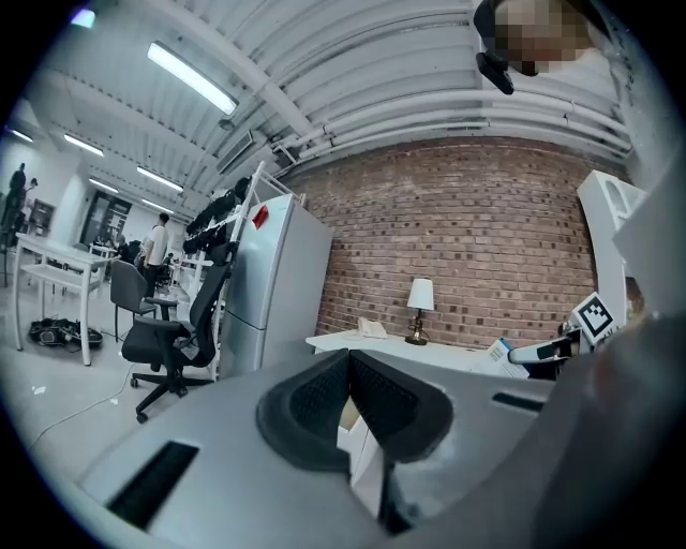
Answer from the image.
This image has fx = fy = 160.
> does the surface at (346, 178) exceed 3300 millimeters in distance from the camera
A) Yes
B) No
B)
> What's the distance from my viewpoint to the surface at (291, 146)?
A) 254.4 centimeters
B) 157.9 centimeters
B)
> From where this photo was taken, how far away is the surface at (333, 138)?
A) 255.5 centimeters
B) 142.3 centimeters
B)
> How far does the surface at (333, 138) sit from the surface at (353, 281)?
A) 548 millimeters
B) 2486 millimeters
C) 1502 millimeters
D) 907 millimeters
C)
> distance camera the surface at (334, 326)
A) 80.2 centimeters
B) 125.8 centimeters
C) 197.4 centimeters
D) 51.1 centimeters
B)
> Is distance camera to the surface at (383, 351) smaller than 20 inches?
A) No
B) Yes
A)
